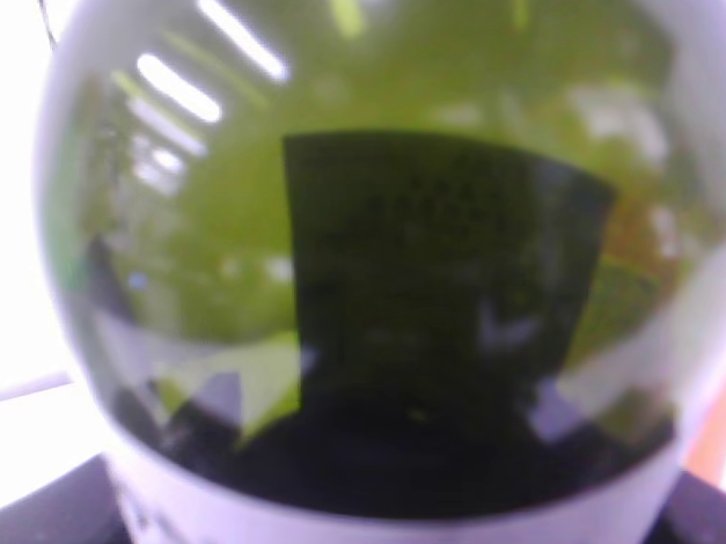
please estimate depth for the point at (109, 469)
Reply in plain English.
The point at (109, 469) is at a depth of 8.1 cm.
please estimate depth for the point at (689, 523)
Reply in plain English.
The point at (689, 523) is at a depth of 6.5 cm.
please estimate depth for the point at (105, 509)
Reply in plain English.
The point at (105, 509) is at a depth of 7.0 cm.
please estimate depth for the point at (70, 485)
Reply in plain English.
The point at (70, 485) is at a depth of 7.7 cm.
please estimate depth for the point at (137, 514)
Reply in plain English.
The point at (137, 514) is at a depth of 7.3 cm.
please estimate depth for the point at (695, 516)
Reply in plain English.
The point at (695, 516) is at a depth of 6.7 cm.
